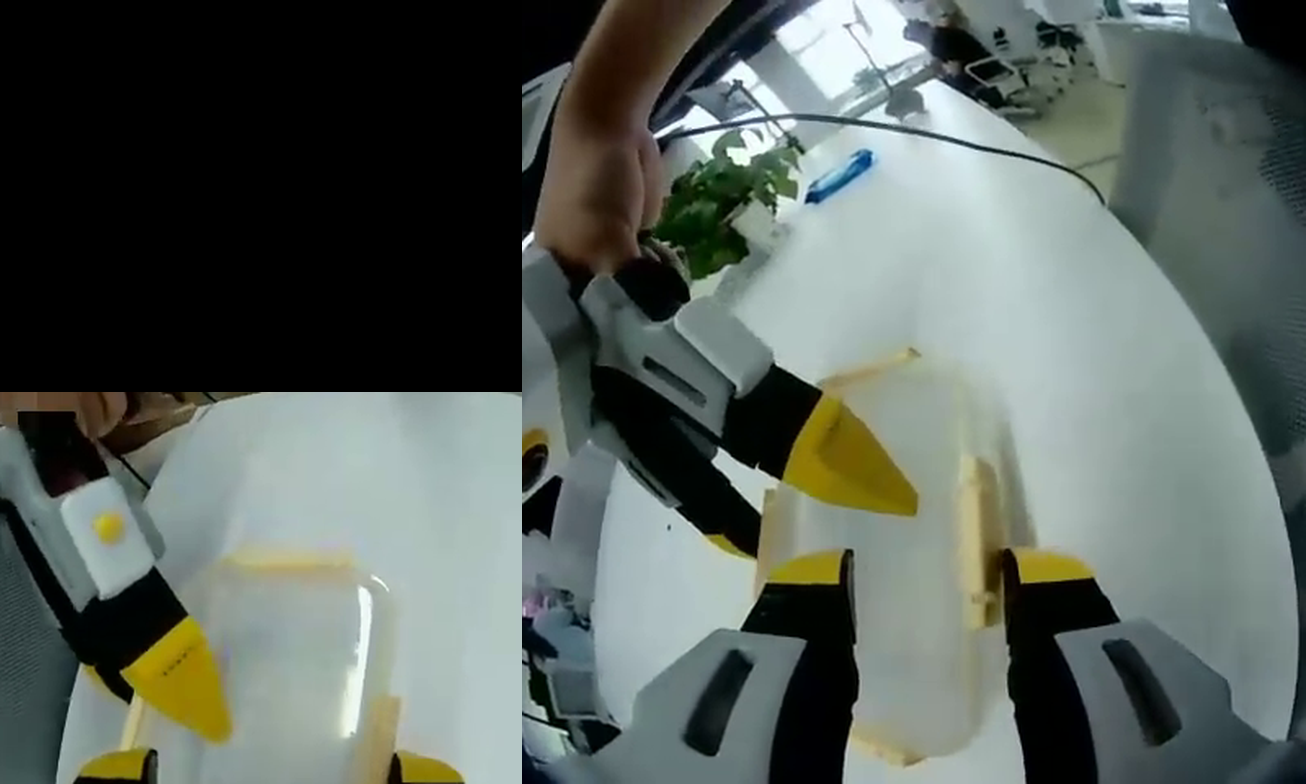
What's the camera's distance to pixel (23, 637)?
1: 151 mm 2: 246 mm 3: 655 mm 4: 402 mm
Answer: 2
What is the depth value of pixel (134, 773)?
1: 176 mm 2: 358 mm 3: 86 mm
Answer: 3
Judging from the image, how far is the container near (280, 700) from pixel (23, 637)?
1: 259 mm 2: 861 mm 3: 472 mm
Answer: 1
